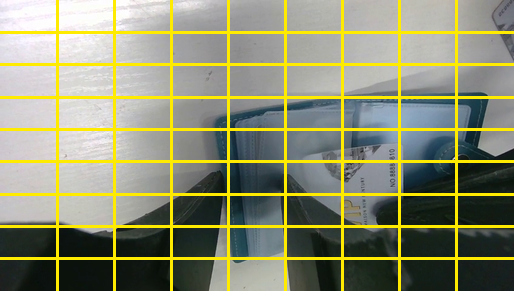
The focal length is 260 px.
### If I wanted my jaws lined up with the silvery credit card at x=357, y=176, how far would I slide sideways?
6.3cm right.

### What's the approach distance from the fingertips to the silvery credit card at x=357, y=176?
0.5cm.

